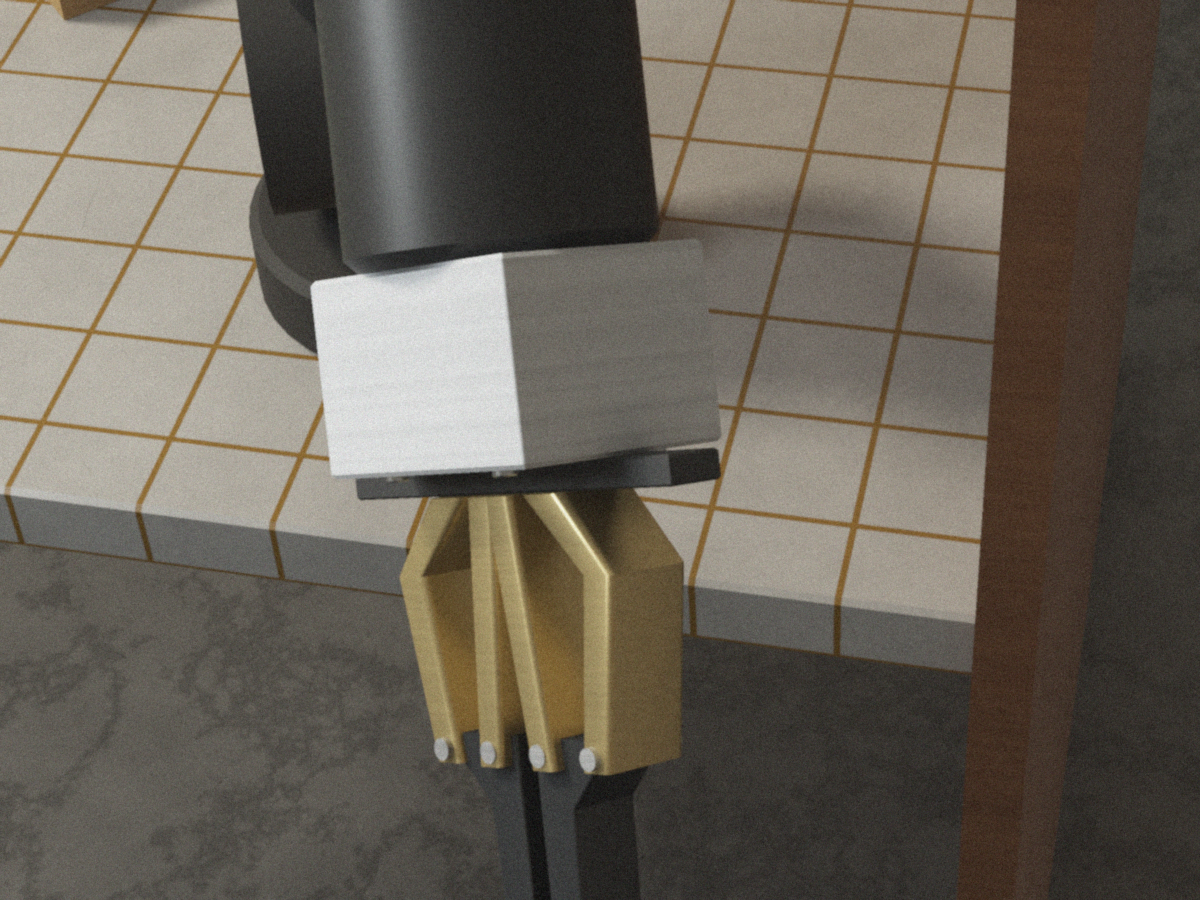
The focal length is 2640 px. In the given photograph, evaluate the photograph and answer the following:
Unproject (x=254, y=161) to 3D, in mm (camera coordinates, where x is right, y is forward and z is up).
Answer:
(-135, 1033, 113)

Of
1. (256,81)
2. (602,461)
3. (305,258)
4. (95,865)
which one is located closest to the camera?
(602,461)

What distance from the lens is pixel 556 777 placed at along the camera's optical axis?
0.51m

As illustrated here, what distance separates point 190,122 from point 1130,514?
1.20 m

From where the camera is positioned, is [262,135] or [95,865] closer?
[262,135]

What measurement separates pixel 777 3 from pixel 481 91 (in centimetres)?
61.7

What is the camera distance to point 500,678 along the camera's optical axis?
521 millimetres

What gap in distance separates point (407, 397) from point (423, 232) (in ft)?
0.11

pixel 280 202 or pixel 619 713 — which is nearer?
pixel 619 713

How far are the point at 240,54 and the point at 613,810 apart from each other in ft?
2.07

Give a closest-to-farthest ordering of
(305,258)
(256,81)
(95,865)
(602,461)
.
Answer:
(602,461) < (256,81) < (305,258) < (95,865)

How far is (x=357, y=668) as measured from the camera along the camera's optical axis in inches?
79.41

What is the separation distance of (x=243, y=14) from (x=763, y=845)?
3.684 feet

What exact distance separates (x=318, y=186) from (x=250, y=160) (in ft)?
0.49

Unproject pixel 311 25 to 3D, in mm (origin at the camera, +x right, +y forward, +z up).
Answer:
(-95, 864, 139)

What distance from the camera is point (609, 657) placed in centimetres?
49.6

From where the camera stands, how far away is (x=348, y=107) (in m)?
0.50

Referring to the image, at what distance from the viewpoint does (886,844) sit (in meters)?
1.87

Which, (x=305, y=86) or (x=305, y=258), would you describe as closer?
(x=305, y=86)

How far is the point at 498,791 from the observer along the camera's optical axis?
528 mm

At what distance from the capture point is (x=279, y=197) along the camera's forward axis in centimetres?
89.3

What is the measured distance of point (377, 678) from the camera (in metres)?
2.01

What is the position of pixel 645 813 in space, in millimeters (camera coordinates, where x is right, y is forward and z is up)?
(33, 1904, -263)
